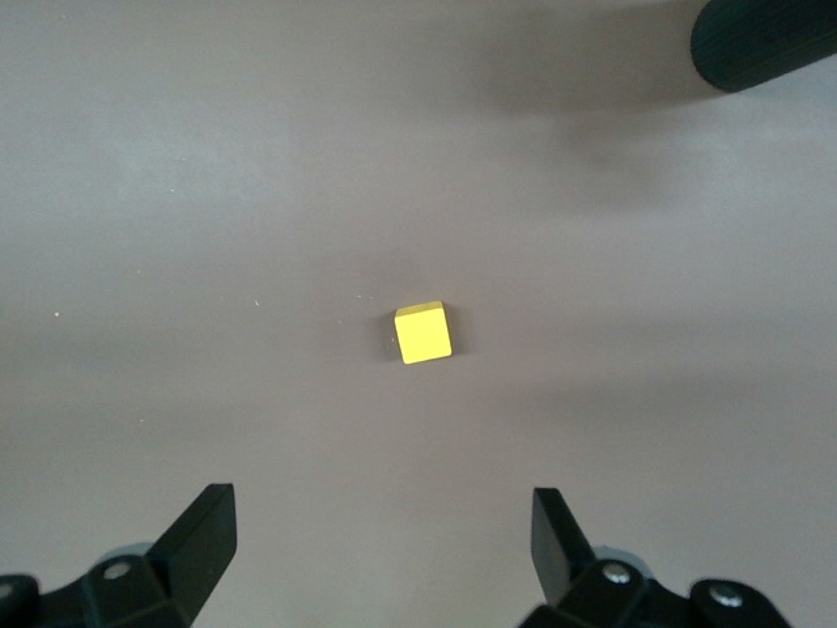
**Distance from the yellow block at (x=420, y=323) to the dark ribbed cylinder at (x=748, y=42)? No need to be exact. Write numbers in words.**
thirty-seven centimetres

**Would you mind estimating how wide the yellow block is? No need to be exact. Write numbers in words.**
five centimetres

